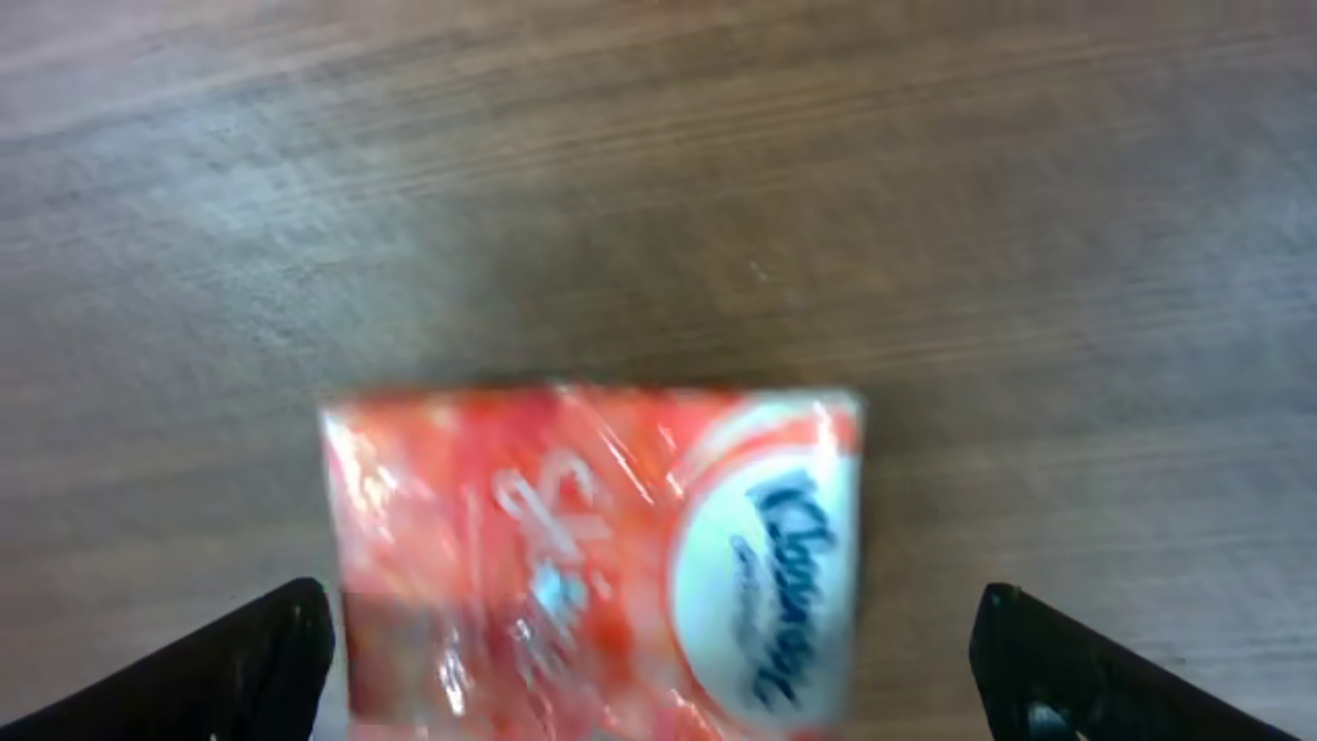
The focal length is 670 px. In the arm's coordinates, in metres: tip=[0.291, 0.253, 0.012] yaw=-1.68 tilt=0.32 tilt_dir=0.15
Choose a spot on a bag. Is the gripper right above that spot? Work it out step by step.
Bag: at (601, 534)
Spot straight below the gripper: (650, 613)
Error right in the image ≈ -0.006 m
Error up in the image ≈ 0.014 m
Image right, in the arm's axes = (cos(yaw), sin(yaw)) = (cos(-1.68), sin(-1.68)) = (-0.109, -0.994)
Image up, in the arm's axes = (-sin(yaw), cos(yaw)) = (0.994, -0.109)
Move = error right × image right + error up × image up = -0.006 × (-0.109, -0.994) + 0.014 × (0.994, -0.109) = (0.015, 0.004) m
Goal = tip + move = (0.291, 0.253) + (0.015, 0.004) = (0.306, 0.257) m
Length of the move = √(0.015² + 0.004²) = 0.016 m
Lined up (within 0.02 m)? 0.016 < 0.02, so yes
